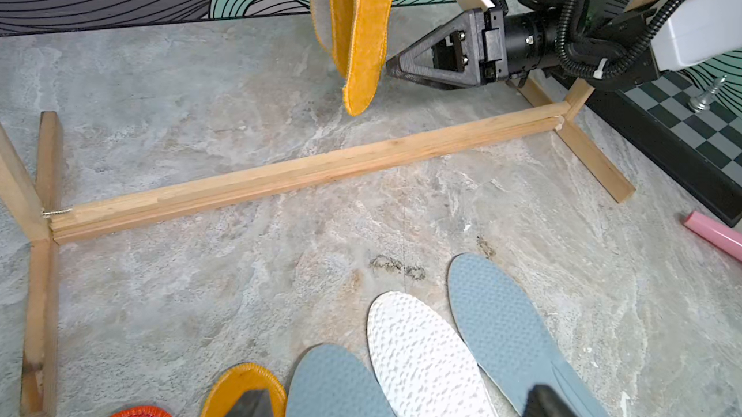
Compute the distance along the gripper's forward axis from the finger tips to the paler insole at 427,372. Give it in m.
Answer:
0.160
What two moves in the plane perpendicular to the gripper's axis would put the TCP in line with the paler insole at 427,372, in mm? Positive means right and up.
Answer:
(27, -191)
